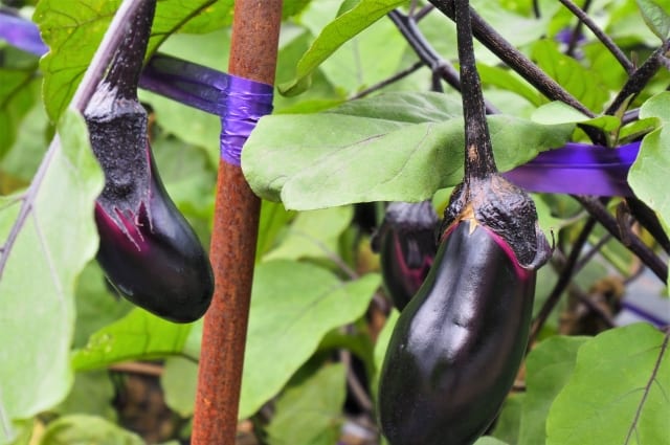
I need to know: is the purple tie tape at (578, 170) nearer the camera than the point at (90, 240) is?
No
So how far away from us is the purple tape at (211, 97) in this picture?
The depth is 66.3 cm.
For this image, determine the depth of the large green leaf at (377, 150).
I'd say 61.0 cm.
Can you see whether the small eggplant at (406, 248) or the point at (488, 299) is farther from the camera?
The small eggplant at (406, 248) is further.
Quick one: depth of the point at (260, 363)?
The depth is 90.2 cm.
